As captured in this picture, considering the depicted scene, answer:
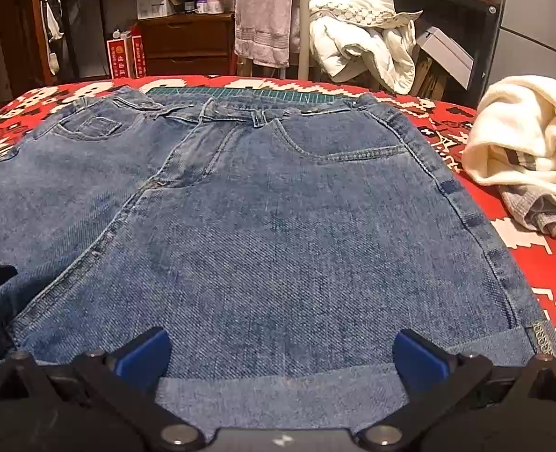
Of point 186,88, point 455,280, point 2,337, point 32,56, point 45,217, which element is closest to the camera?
point 2,337

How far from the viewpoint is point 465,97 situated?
4.242ft

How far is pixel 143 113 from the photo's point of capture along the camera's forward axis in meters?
0.34

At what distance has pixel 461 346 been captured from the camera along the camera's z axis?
0.15m

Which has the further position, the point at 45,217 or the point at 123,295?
the point at 45,217

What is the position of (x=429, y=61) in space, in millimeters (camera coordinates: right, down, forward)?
(619, -691, 1227)

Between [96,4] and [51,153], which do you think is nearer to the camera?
[51,153]

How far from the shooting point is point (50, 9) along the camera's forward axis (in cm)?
125.4

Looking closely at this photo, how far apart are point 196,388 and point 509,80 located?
14.03 inches

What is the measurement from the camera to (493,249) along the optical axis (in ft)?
0.64

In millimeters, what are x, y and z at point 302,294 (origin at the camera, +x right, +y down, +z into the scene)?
(12, 33, 169)

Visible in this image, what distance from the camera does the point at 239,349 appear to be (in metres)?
0.15

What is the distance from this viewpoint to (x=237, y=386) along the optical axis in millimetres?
133

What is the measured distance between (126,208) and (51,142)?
7.36 inches

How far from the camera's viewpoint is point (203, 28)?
141.8 centimetres

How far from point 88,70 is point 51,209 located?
96.46 inches

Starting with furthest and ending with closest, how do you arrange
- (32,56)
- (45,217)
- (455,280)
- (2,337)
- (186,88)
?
(32,56)
(186,88)
(45,217)
(455,280)
(2,337)

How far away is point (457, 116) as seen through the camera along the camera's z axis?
0.42m

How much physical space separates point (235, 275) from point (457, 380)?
0.12 m

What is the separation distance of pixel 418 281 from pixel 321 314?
0.06 m

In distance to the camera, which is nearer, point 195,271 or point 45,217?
point 195,271

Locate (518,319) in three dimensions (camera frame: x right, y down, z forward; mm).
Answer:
(136, 50, 157)

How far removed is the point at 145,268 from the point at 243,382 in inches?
3.21
